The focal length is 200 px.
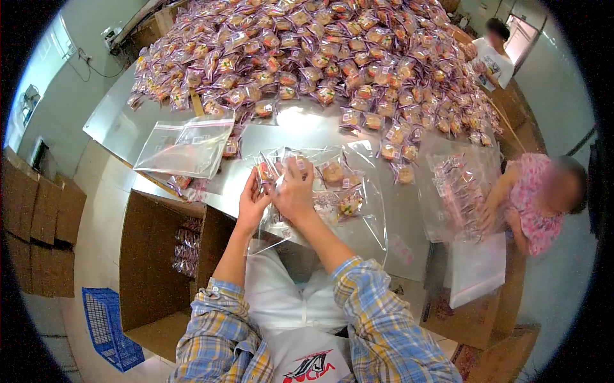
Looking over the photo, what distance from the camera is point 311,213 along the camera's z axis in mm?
445

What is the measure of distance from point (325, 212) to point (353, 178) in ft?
0.382

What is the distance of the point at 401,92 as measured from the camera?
589mm

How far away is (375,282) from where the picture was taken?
300mm

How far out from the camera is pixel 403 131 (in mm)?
580

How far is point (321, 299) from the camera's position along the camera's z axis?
0.502m

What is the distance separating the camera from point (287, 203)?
1.425 ft

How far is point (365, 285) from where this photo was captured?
0.973ft

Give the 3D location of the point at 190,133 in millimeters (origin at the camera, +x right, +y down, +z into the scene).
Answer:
(-377, -188, 562)

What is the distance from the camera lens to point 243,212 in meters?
0.427

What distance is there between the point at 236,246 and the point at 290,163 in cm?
23.0

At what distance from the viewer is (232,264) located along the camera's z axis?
371 mm

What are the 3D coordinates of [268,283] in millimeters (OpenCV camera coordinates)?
(-97, 261, 494)

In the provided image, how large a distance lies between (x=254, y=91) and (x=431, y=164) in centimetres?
67.0

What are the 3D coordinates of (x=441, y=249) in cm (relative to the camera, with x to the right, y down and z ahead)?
(43.1, 18.7, 48.4)

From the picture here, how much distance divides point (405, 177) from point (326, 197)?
252 mm
